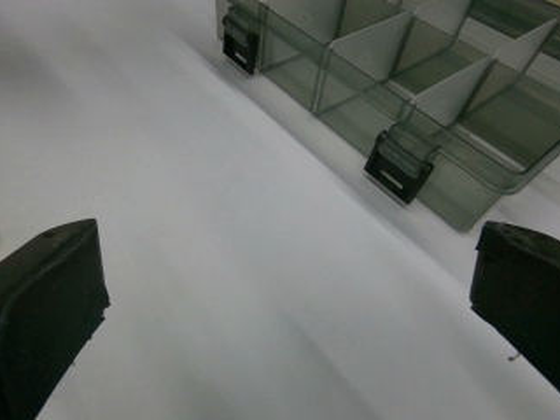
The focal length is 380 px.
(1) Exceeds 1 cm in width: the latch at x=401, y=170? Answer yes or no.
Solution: Yes
